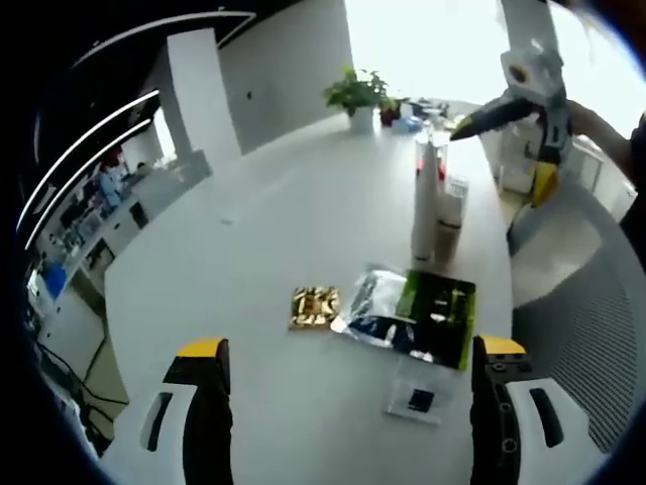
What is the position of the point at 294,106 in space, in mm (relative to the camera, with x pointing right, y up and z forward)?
(-622, 1815, 2249)

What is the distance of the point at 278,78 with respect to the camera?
78.52 inches

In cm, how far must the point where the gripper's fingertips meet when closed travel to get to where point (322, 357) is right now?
11.5

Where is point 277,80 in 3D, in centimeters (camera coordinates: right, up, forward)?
(-84.2, 215.3, 201.4)

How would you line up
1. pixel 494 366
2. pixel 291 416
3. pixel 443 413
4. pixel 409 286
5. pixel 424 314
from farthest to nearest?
1. pixel 409 286
2. pixel 424 314
3. pixel 291 416
4. pixel 443 413
5. pixel 494 366

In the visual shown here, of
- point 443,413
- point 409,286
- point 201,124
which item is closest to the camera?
point 443,413

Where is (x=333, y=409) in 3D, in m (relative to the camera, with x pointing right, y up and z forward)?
(-0.009, -0.159, 0.168)

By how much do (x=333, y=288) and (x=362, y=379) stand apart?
12.8cm

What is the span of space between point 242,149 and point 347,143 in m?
2.608

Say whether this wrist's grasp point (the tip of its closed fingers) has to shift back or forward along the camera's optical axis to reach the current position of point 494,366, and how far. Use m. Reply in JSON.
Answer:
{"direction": "back", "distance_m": 0.060}

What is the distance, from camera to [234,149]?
2370 millimetres

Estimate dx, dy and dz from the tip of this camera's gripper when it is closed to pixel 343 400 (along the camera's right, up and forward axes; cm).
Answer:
(0.3, -10.0, 5.0)

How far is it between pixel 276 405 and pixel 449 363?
188 millimetres

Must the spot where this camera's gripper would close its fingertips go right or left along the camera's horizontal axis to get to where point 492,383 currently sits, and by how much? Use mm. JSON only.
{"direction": "right", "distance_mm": 60}

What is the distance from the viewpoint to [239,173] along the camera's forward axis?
0.759m

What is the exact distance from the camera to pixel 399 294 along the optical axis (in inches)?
10.15

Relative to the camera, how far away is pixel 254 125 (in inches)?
99.50

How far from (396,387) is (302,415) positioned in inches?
3.91

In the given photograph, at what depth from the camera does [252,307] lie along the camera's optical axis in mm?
277

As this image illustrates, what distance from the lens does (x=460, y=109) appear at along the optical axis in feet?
4.546

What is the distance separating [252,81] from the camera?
6.725 feet

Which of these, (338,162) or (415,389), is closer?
(415,389)

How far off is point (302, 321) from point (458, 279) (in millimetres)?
212

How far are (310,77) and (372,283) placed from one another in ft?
8.838

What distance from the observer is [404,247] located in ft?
1.050

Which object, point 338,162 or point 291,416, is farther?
point 338,162

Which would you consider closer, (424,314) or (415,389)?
(415,389)
